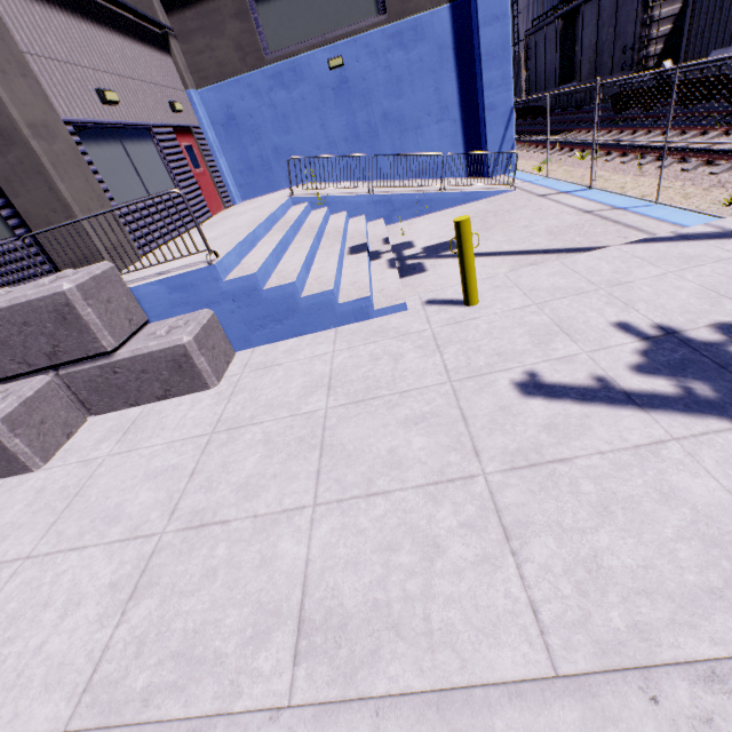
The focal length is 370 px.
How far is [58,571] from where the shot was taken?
3.10 meters

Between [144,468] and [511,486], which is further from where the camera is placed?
[144,468]

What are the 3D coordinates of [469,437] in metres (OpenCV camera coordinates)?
(0.90, 0.62, 3.17)

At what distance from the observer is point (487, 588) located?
2.16 m

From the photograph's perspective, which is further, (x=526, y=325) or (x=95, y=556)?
(x=526, y=325)

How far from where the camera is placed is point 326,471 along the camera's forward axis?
3.26m

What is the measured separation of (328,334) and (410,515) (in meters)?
3.43

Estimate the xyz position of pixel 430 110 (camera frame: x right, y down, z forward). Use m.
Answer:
(2.20, -8.72, 12.48)

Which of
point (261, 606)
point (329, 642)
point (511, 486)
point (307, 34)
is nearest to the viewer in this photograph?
point (329, 642)

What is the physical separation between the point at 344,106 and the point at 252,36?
335 centimetres

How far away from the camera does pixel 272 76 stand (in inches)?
470

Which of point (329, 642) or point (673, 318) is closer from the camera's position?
point (329, 642)

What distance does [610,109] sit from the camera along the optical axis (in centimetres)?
1977

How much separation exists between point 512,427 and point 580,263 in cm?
359

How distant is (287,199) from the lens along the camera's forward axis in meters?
10.4

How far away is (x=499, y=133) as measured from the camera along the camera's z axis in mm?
12438

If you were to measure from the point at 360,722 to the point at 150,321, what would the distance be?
5612 mm

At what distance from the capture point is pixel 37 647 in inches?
102

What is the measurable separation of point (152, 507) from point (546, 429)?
142 inches

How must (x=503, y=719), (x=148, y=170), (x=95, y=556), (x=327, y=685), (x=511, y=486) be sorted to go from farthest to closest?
(x=148, y=170) → (x=95, y=556) → (x=511, y=486) → (x=327, y=685) → (x=503, y=719)

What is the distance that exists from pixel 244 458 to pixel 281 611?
1.65 meters

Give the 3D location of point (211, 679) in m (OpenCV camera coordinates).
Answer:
(-0.90, 1.83, 2.13)

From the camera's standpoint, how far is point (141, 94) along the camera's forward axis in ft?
30.2
